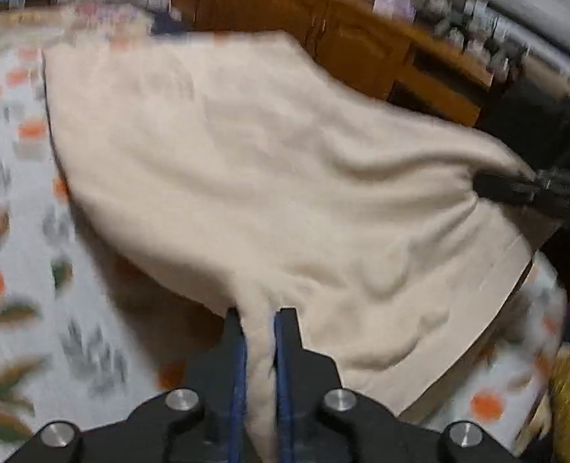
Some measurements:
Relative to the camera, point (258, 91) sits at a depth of 31.9 centimetres.
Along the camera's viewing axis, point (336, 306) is 17.6 centimetres out.
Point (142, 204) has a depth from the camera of 19.4 centimetres.
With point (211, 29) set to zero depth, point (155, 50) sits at -150.4 centimetres.
